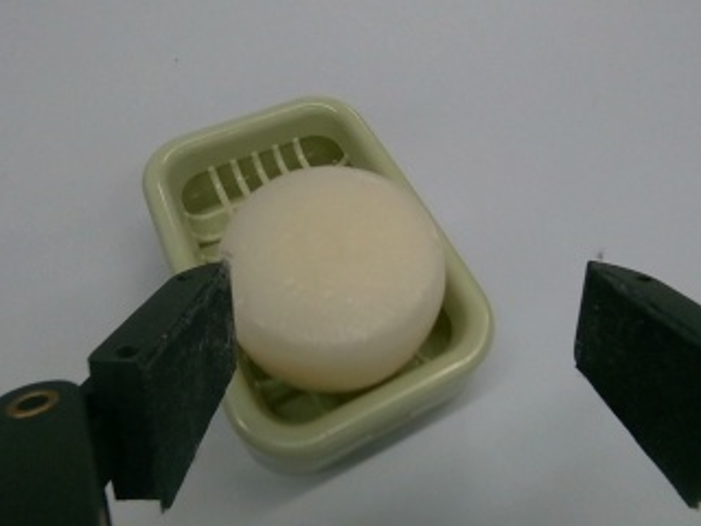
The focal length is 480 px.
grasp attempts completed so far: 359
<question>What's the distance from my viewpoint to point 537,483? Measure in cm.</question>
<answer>15.3 centimetres</answer>
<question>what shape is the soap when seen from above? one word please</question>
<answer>round</answer>
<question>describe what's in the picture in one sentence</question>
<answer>a round cream bar of soap sits in a pale green slotted dish on a plain light surface, with dark gripper fingers on either side.</answer>
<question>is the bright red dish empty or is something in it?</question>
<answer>the dish is pale green, and something's in it</answer>
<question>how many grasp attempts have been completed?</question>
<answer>359 grasp attempts</answer>
